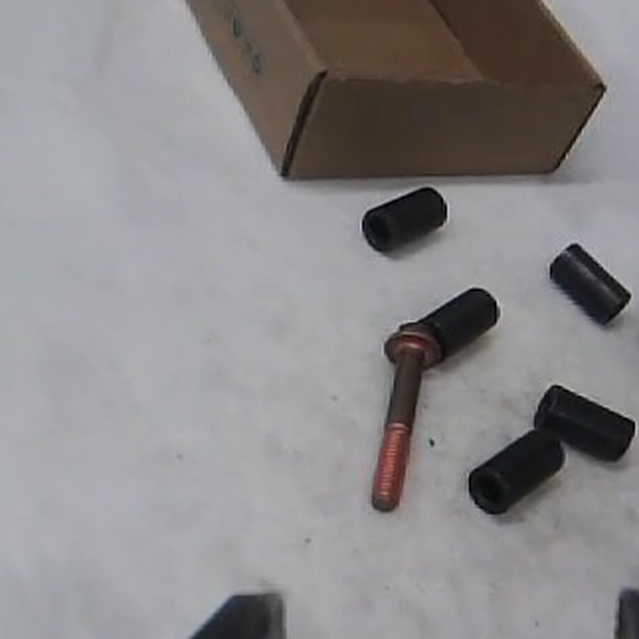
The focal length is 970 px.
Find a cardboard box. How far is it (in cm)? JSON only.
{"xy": [353, 99], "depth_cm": 36.1}
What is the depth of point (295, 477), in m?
0.295
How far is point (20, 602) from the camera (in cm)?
24.1
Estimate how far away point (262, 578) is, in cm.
27.0
